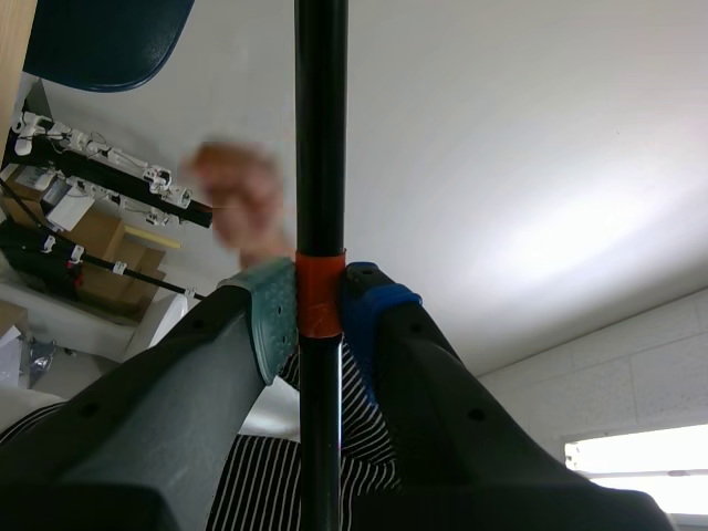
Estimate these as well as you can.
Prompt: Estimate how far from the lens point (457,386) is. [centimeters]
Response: Somewhere near 7.1 cm.

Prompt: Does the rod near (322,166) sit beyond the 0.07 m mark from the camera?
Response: yes

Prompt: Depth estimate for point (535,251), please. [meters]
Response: The depth is 1.695 m.

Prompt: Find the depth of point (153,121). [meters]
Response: Point (153,121) sits about 1.448 m away.

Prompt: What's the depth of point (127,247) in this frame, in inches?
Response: I'd estimate 82.4 in.

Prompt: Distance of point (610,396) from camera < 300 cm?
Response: yes

